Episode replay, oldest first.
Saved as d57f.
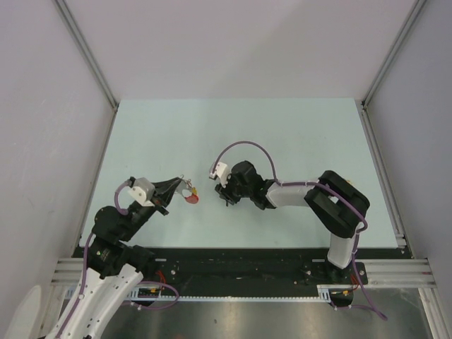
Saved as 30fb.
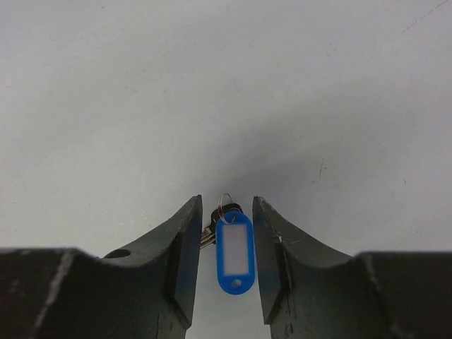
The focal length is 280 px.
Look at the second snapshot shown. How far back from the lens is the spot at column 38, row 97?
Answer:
The z-distance from the camera to the spot at column 38, row 97 is 165 mm.
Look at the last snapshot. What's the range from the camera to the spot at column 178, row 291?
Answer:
The camera depth at the spot at column 178, row 291 is 77 mm.
